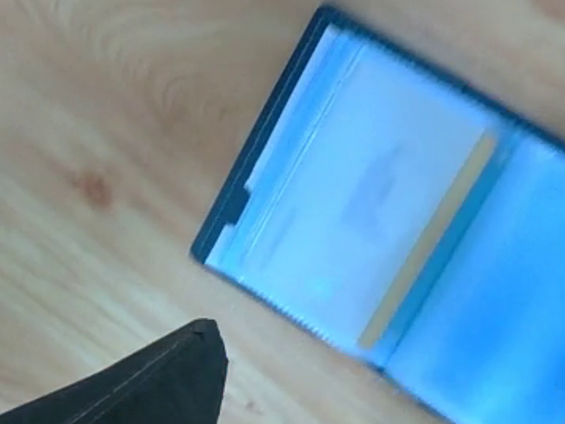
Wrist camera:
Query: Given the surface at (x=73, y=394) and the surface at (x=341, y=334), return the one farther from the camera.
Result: surface at (x=341, y=334)
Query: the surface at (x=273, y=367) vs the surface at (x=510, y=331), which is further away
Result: surface at (x=273, y=367)
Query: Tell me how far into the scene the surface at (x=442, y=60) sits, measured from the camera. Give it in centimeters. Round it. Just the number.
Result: 23
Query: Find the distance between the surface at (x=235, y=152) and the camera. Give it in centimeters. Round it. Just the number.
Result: 26
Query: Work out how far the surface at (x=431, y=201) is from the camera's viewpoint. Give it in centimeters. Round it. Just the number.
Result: 22
